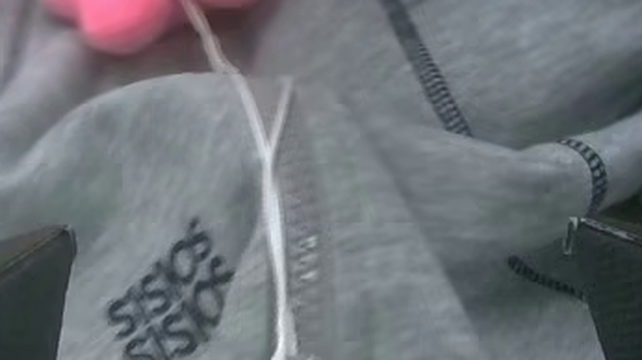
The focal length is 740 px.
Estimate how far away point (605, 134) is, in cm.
16.7
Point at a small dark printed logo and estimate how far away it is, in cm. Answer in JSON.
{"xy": [169, 314], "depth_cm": 17.0}
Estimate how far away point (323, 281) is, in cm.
15.3
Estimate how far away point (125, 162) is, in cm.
18.6
